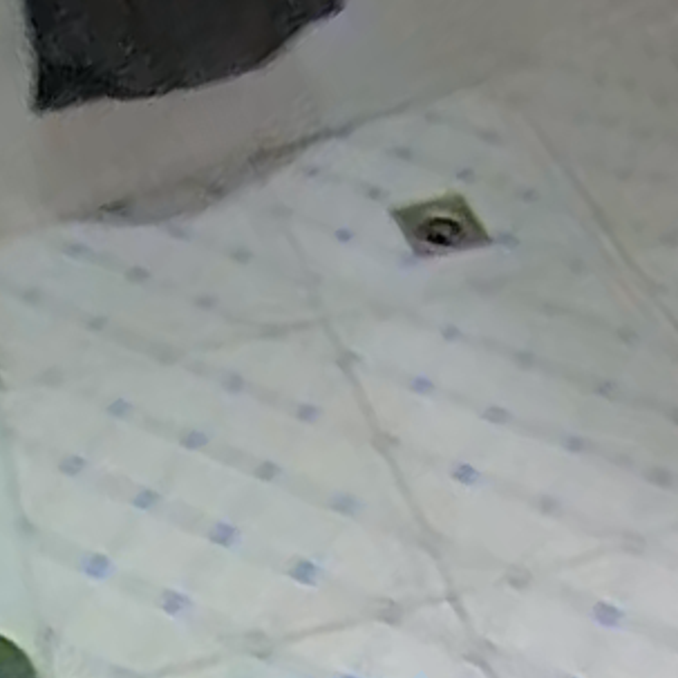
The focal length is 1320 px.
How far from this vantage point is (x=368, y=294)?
3.997ft

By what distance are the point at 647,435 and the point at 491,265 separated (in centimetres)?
24.4

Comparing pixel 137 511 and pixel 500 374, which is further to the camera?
pixel 500 374

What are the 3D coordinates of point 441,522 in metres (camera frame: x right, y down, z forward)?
(0.080, 0.142, 1.044)

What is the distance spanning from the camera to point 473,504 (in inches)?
41.53

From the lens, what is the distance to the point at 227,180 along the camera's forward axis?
1.282 meters

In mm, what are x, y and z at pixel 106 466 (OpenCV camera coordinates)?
(-185, 101, 1059)

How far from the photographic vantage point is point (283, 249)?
1251 mm

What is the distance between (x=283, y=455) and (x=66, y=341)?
0.226m

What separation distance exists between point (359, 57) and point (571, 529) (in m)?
0.586

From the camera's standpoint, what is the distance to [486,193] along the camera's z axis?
4.379 ft

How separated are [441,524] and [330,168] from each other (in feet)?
1.435

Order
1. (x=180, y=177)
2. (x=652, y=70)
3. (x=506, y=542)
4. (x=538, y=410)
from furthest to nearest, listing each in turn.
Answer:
1. (x=652, y=70)
2. (x=180, y=177)
3. (x=538, y=410)
4. (x=506, y=542)

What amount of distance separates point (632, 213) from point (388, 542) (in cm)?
47.2

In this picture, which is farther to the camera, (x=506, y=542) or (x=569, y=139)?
(x=569, y=139)

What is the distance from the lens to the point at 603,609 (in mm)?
992

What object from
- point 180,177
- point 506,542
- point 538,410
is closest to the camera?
point 506,542

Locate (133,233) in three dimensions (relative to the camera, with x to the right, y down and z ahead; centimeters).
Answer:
(-19.6, -10.0, 125.4)

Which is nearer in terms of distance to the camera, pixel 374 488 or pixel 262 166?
pixel 374 488

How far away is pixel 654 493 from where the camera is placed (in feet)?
3.413

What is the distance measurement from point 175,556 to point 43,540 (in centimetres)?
10.1

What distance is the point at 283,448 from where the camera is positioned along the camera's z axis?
3.573ft

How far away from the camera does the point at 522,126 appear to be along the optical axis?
4.564ft
